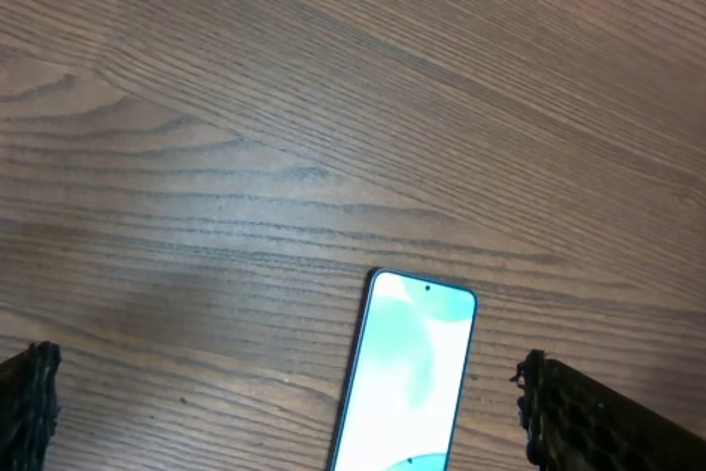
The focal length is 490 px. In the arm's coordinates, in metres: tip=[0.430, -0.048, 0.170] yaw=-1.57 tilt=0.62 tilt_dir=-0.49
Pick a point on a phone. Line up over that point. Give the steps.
Phone: pixel (393, 432)
Spot straight below the gripper: (192, 294)
Error right in the image ≈ 0.118 m
Error up in the image ≈ -0.084 m
Image right, in the arm's axes = (cos(yaw), sin(yaw)) = (cos(-1.57), sin(-1.57)) = (0.001, -1.000)
Image up, in the arm's axes = (-sin(yaw), cos(yaw)) = (1.000, 0.001)
Move = error right * image right + error up * image up = 0.118 * (0.001, -1.000) + (-0.084) * (1.000, 0.001) = (-0.084, -0.118) m
Goal = tip + move = (0.430, -0.048) + (-0.084, -0.118) = (0.346, -0.166) m
Length of the move = sqrt((-0.084)^2 + (-0.118)^2) = 0.145 m
Already lined up (within 0.02 m)? 0.145 >= 0.02, so no
